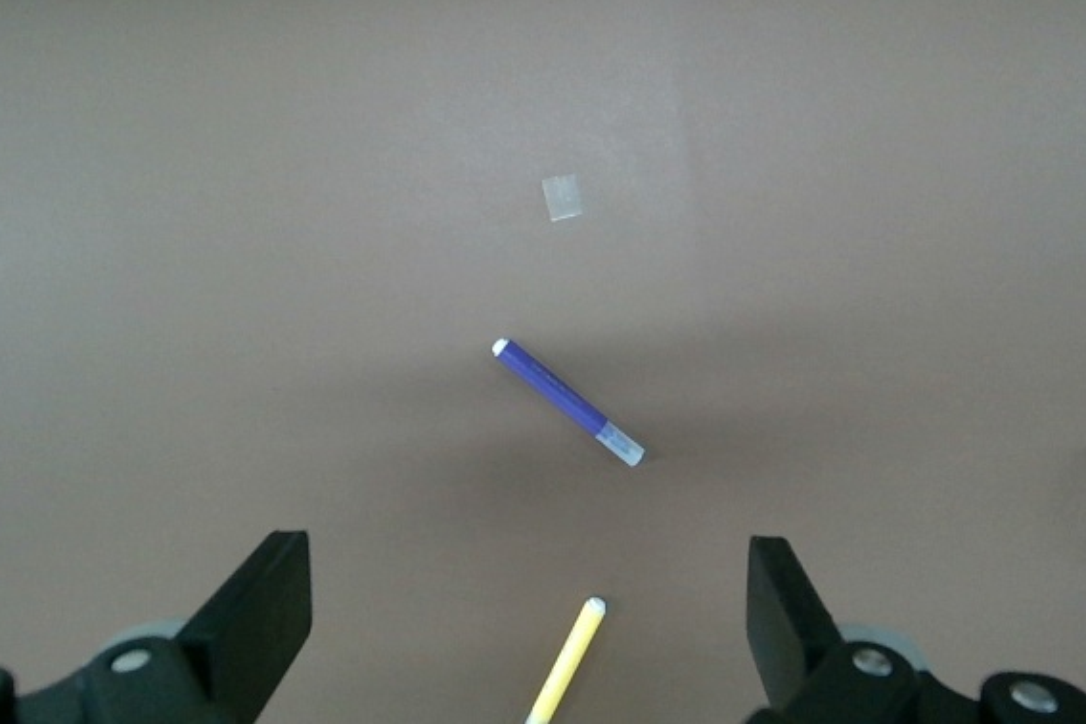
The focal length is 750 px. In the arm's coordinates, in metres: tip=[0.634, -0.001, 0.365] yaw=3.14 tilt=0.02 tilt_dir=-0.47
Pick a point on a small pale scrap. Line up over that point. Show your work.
Small pale scrap: pixel (562, 192)
Going straight down, the gripper lands at: (573, 317)
Offset right in the picture ≈ -0.006 m
Offset up in the picture ≈ 0.090 m
Picture right, in the arm's axes = (cos(yaw), sin(yaw)) = (cos(3.14), sin(3.14)) = (-1.000, 0.002)
Picture up, in the arm's axes = (-sin(yaw), cos(yaw)) = (-0.002, -1.000)
Move = offset right × picture right + offset up × picture up = -0.006 × (-1.000, 0.002) + 0.090 × (-0.002, -1.000) = (0.006, -0.090) m
Target = tip + move = (0.634, -0.001) + (0.006, -0.090) = (0.640, -0.091) m
Length of the move = √(0.006² + (-0.090)²) = 0.090 m
Already lined up (within 0.02 m)? 0.090 ≥ 0.02, so no
